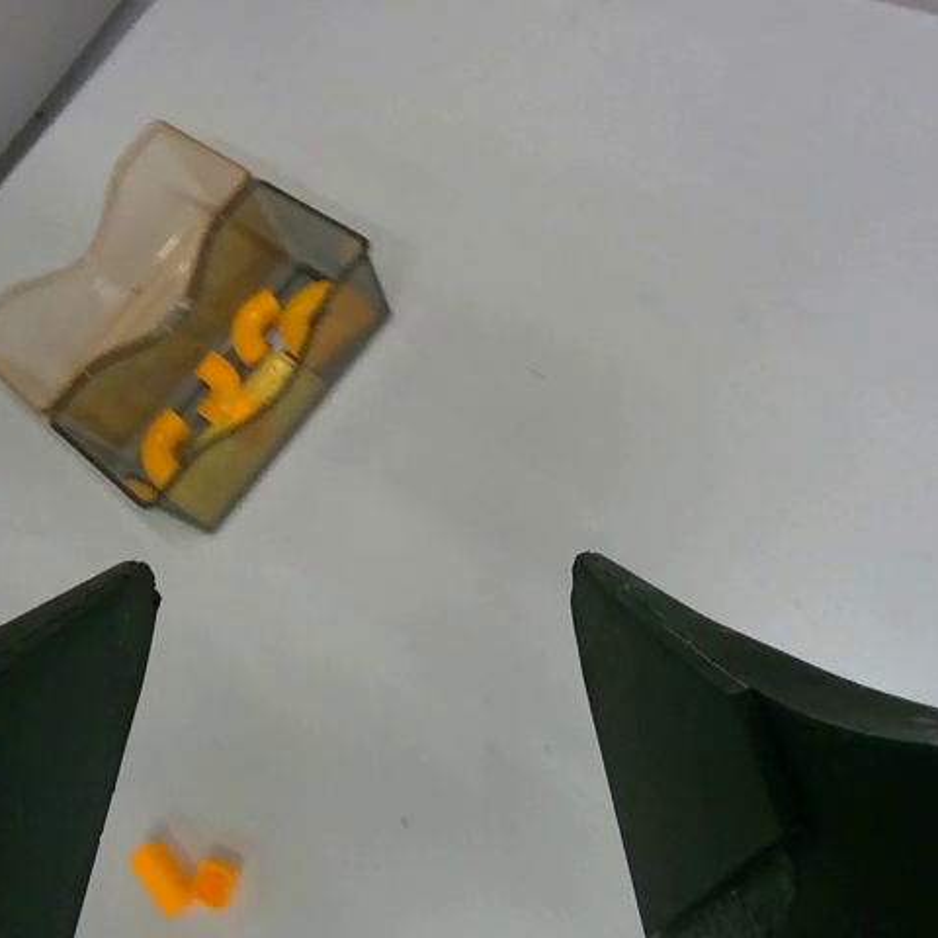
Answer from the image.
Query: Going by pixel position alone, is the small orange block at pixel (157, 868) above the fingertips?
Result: No.
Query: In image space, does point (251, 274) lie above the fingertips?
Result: Yes.
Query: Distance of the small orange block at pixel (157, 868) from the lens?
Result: Roughly 33.6 centimeters from the viewpoint.
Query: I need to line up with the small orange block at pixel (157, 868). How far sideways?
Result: Should be 9.6 centimeters left.
